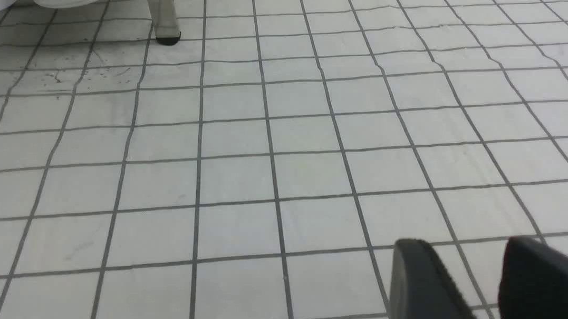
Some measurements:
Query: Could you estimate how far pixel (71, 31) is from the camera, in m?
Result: The camera is 0.437 m from pixel (71, 31).
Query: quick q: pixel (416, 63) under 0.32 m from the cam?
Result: no
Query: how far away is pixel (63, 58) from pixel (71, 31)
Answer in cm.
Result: Straight line: 4.8 cm.
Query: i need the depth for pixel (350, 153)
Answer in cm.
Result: The camera is 32.0 cm from pixel (350, 153).
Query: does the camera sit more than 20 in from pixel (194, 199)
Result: no
